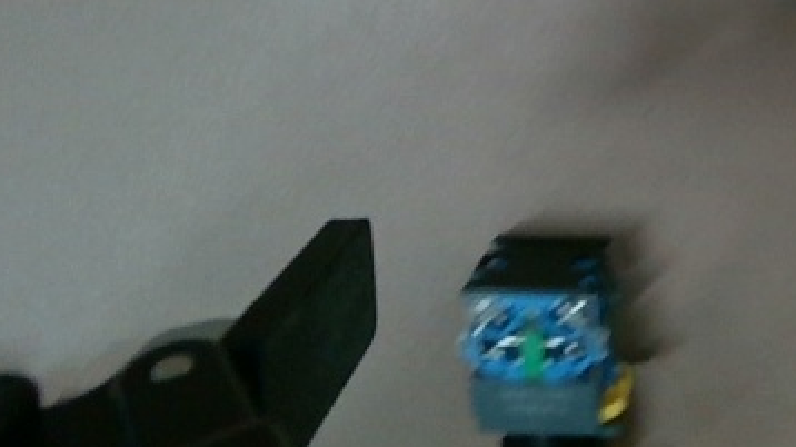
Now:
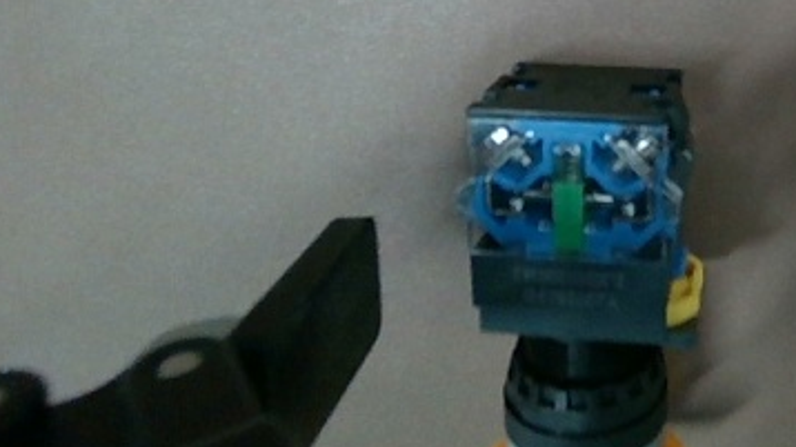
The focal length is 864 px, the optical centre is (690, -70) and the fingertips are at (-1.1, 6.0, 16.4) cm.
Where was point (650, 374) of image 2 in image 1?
out of view
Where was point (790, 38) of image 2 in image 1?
[683, 211]
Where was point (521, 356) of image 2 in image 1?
out of view
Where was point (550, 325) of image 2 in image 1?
[524, 427]
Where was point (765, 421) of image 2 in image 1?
out of view
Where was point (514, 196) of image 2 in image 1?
[494, 345]
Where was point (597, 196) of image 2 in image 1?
[550, 342]
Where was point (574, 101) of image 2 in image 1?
[533, 276]
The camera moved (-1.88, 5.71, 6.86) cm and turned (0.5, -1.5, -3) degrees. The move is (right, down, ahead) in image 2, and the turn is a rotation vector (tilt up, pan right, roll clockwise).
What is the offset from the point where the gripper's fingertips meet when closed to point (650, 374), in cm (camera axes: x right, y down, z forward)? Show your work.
In image 1: out of view, so can't triangulate
Depth ~ 15.3 cm
Right of the camera = (x - centre x) * depth / focal length = (650 - 690) * 15.3 / 864 = -0.7 cm
Down from the camera = (y - centre y) * depth / focal length = (374 - (-70)) * 15.3 / 864 = 7.9 cm
Offset = (right, down, depth) - fingertips = (-0.7, 7.9, 15.3) - (-1.1, 6.0, 16.4) = (0.4, 1.9, -1.1) cm
Between the fingers? no
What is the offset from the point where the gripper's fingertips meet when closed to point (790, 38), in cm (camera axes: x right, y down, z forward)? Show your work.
In image 1: (683, 211)
Lens distortion: small
Corrected for the turn = (683, 211) rotated by (-0.5, 1.5, 3) degrees = (691, 219)
Parallax in y = 219 - 38 = 181 px
Pixels from centre = 219 - (-70) = 289 px
Depth = (focal length * move down - pixels from centre * move ahead) / parallax = (864 * 5.71 - 289 * 6.86) / 181 = (4933.44 - 1982.54) / 181 = 2950.9 / 181 = 16.3 cm
Right of the camera = (x - centre x) * depth / focal length = (790 - 690) * 16.3 / 864 = 1.9 cm
Down from the camera = (y - centre y) * depth / focal length = (38 - (-70)) * 16.3 / 864 = 2.0 cm
Offset = (right, down, depth) - fingertips = (1.9, 2.0, 16.3) - (-1.1, 6.0, 16.4) = (3.0, -4.0, -0.1) cm
Between the fingers? no
